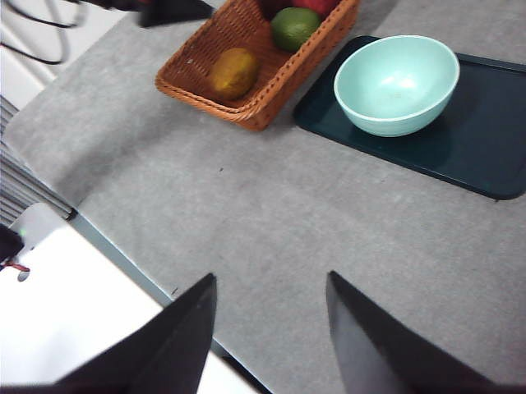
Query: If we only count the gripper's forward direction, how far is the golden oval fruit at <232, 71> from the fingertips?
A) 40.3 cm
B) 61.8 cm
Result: A
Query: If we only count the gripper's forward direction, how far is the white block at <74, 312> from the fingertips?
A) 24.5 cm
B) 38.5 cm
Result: A
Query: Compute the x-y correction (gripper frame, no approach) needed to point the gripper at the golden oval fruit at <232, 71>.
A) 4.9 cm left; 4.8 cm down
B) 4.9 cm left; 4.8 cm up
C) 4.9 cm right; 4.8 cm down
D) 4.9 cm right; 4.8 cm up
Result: B
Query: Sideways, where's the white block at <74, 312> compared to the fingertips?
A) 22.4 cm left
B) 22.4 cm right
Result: A
